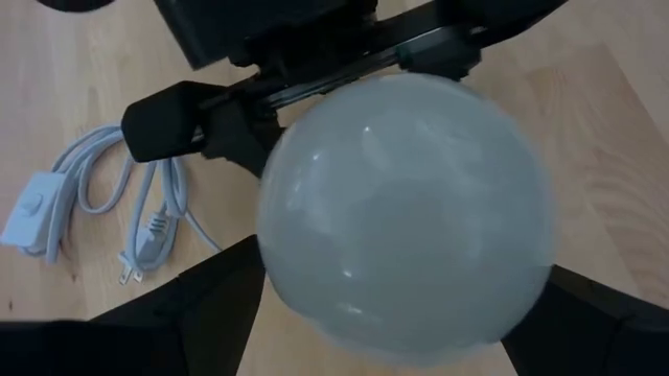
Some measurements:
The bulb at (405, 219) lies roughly 0.045 meters from the fingertips.
